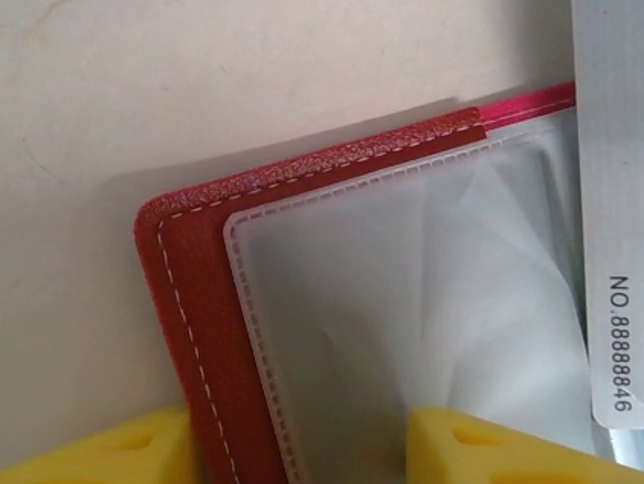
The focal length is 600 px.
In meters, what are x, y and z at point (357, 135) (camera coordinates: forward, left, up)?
(0.097, -0.006, 0.017)

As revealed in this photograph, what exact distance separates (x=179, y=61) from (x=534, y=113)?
2.29 inches

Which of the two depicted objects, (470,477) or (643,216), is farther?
(643,216)

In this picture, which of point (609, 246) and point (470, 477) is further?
point (609, 246)

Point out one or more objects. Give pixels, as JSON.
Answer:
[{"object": "clear sleeve", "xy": [415, 307]}]

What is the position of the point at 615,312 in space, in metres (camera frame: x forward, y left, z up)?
(0.102, -0.049, -0.012)

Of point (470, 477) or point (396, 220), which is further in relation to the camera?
point (396, 220)

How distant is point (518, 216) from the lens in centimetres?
10.0

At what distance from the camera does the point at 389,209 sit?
0.308 feet

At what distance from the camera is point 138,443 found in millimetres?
80

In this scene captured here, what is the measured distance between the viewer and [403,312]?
0.315ft

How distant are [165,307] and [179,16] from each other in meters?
0.043

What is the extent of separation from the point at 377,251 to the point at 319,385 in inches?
0.88

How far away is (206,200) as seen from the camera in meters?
0.085

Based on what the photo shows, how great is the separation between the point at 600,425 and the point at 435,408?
3.7 centimetres

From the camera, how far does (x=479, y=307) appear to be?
0.100 meters

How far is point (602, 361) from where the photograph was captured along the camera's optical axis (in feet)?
0.343

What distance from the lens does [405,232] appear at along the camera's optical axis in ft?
0.311
